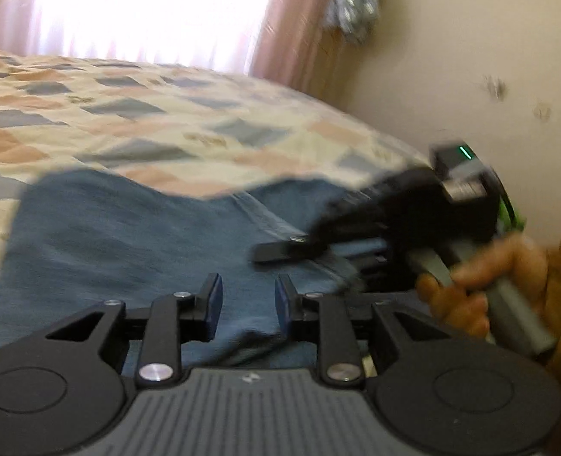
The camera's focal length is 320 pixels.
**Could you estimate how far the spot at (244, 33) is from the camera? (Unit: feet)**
5.7

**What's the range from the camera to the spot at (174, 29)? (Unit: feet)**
5.0

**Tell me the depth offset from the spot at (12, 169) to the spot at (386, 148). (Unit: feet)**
1.9

